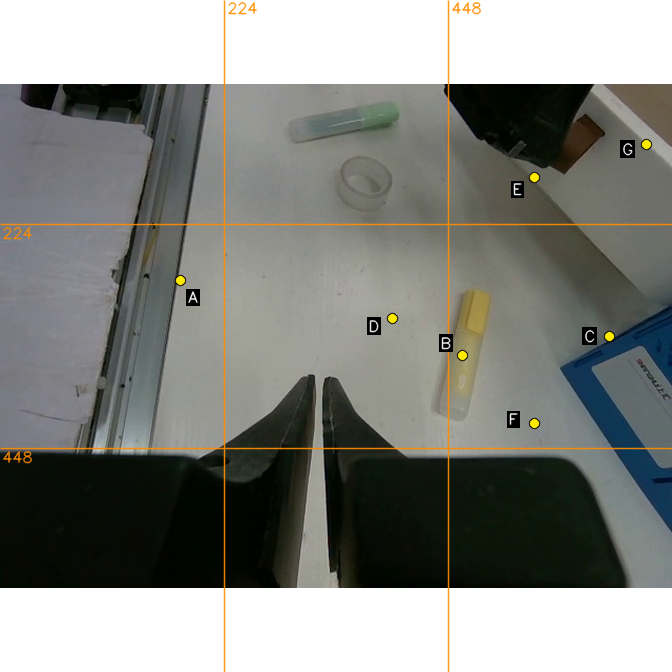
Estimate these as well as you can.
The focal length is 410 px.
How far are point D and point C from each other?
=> 21.0 cm
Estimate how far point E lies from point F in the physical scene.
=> 19.7 cm
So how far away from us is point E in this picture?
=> 32.2 cm
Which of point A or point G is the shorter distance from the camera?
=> point G
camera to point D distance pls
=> 35.3 cm
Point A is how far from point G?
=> 34.0 cm
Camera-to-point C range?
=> 38.1 cm
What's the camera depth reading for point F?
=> 33.5 cm
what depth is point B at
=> 33.6 cm
